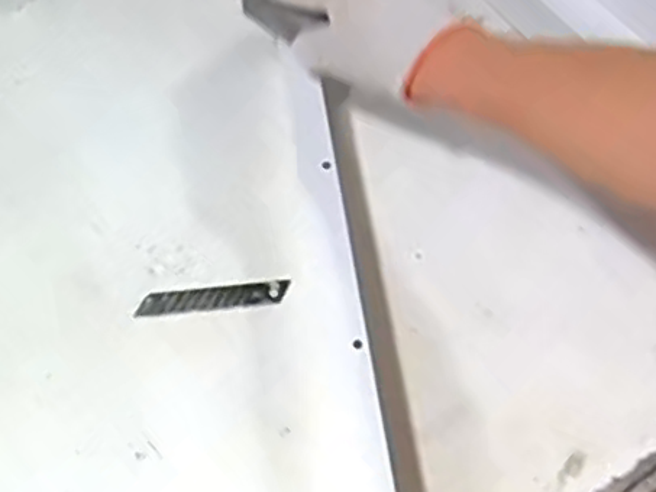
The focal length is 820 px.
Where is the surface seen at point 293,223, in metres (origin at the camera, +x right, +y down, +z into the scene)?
(-0.023, -0.015, 0.548)

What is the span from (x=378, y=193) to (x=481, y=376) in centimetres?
14.7

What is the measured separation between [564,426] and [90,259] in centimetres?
32.6

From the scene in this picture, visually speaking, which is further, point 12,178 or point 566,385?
point 12,178

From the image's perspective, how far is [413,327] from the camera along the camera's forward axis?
52.4cm

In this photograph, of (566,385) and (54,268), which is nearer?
(566,385)

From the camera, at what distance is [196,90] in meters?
0.62

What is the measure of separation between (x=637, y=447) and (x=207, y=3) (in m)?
0.46

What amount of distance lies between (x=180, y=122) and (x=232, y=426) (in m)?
0.24

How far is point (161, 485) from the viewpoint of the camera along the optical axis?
484 millimetres

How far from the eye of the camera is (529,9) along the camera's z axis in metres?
0.62

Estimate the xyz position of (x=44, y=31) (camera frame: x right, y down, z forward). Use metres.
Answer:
(-0.236, -0.179, 0.682)

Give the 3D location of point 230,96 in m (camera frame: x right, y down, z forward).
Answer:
(-0.072, -0.111, 0.610)

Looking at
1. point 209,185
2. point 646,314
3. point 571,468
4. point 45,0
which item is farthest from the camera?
point 45,0

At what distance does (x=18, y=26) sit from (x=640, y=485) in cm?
58.6

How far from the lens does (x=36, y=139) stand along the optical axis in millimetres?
619

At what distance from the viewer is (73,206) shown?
587 millimetres

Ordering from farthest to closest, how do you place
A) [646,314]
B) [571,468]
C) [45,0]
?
[45,0] > [646,314] > [571,468]

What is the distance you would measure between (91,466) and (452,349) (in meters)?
0.23

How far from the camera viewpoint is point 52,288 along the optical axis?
0.55 m

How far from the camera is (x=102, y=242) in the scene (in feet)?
1.87

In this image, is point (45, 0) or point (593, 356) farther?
point (45, 0)

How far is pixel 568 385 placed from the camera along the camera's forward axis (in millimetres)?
499
